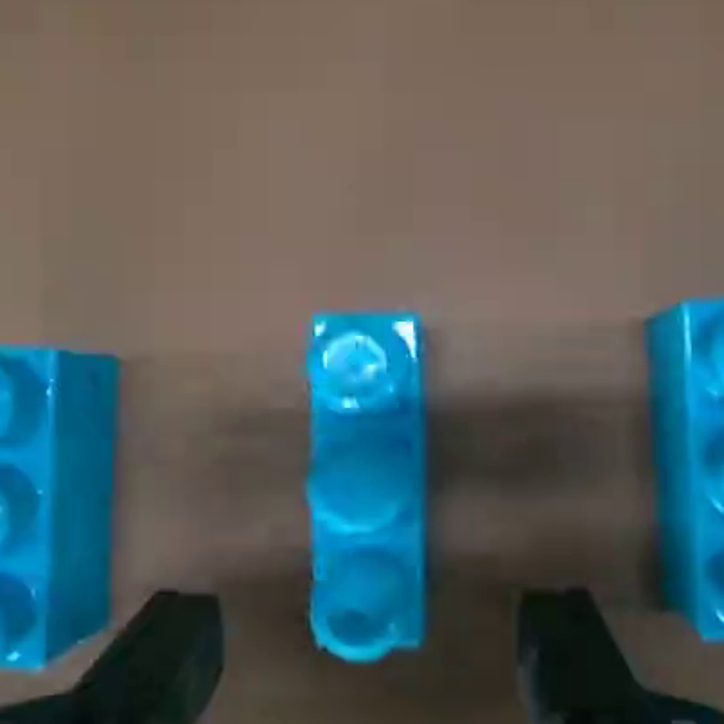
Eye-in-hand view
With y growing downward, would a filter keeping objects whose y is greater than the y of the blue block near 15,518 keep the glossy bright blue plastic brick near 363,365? No.
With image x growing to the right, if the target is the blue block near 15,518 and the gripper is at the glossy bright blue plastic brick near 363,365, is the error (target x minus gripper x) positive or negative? Negative.
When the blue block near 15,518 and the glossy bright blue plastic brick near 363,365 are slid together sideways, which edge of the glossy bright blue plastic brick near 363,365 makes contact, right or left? Left.
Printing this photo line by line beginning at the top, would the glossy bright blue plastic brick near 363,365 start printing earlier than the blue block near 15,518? Yes.
